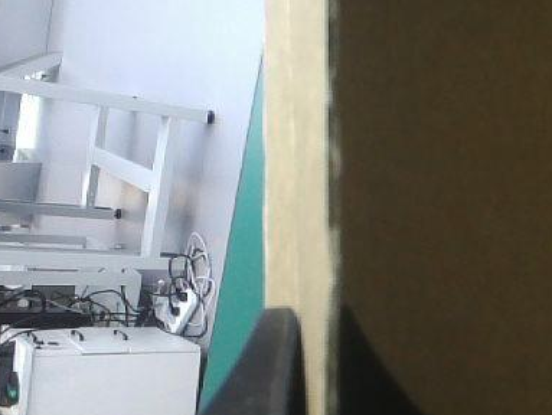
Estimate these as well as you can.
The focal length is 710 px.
> In this photo, does point x=120, y=274 lie less than 500 centimeters from the point the shot was taken from?
1) Yes
2) No
1)
> In this photo, does point x=261, y=388 lie less than 20 centimeters from the point the shot was taken from?
1) Yes
2) No
1)
> In this photo, does point x=192, y=46 lie less than 170 centimeters from the point the shot was taken from?
1) Yes
2) No
2)
> In this photo, does point x=165, y=94 lie less than 200 centimeters from the point the shot was taken from?
1) Yes
2) No
2)
> In this photo, does point x=198, y=114 lie less than 200 centimeters from the point the shot was taken from?
1) No
2) Yes
1)
